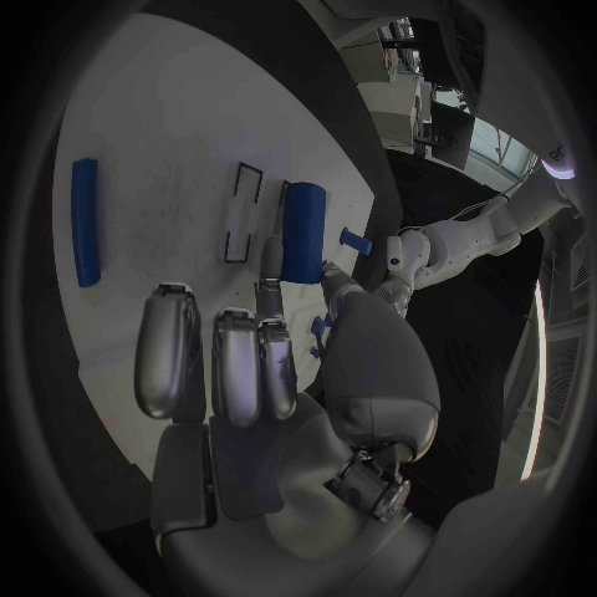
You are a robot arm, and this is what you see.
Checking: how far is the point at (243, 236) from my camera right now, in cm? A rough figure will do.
12 cm.
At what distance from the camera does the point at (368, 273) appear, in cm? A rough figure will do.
42 cm.
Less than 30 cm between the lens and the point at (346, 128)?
Yes.
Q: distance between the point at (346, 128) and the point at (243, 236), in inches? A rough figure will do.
7 in.
